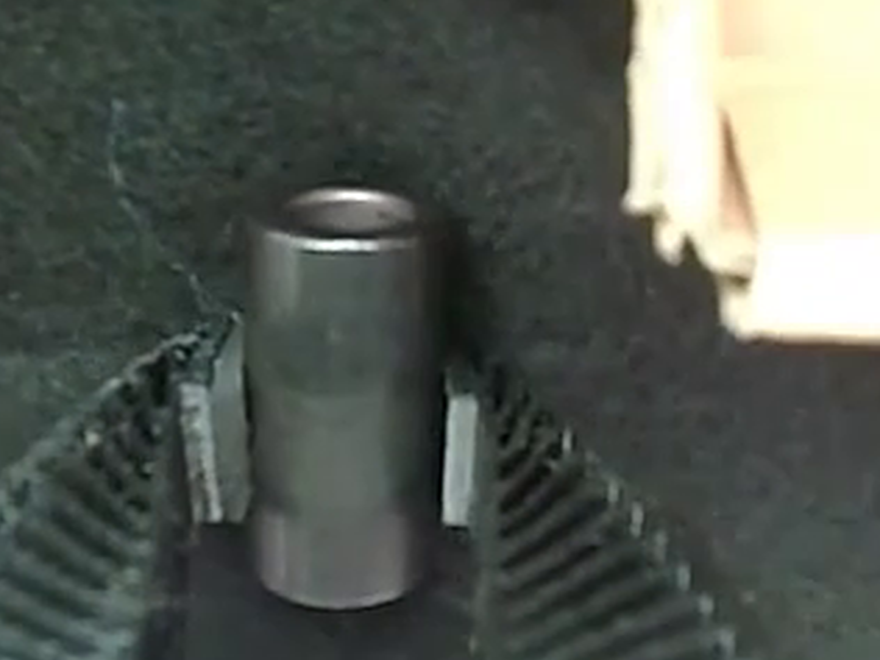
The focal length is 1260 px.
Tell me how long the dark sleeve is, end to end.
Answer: 0.042 metres.
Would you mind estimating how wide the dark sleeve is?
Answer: 0.019 metres.
